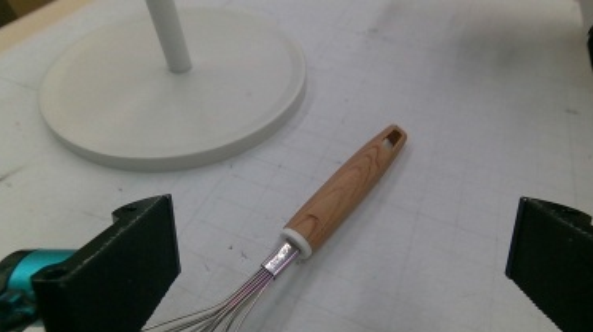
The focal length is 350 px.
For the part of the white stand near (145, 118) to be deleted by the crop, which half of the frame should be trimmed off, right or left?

Left.

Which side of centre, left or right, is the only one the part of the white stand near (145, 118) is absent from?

Right.

